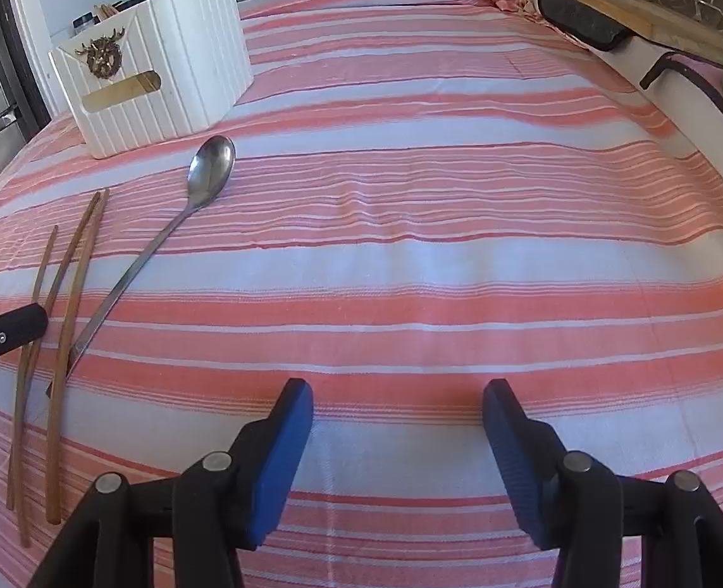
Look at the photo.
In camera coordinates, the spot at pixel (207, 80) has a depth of 0.26 m.
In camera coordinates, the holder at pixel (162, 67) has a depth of 0.23 m.
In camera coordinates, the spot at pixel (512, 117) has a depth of 0.23 m.
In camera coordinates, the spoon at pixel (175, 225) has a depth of 0.20 m.
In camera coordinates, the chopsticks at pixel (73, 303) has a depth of 0.17 m.
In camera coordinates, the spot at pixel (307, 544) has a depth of 0.10 m.
